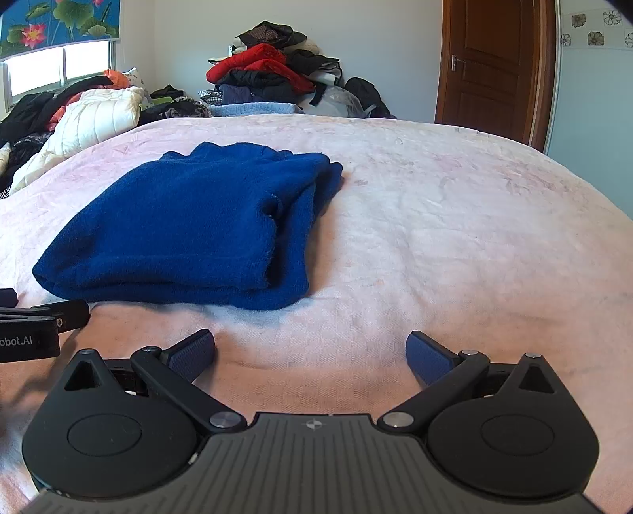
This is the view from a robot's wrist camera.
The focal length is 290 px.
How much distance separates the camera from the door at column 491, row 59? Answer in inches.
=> Its depth is about 57.2 inches.
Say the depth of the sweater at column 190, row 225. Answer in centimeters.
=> Its depth is about 18.5 centimeters.
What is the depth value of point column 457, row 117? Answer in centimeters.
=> 174.7 centimeters from the camera.
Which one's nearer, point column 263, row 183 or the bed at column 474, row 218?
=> Going with point column 263, row 183.
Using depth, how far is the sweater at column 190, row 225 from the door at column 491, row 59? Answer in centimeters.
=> Roughly 237.2 centimeters.
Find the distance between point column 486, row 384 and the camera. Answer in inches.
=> Point column 486, row 384 sits about 3.0 inches away.
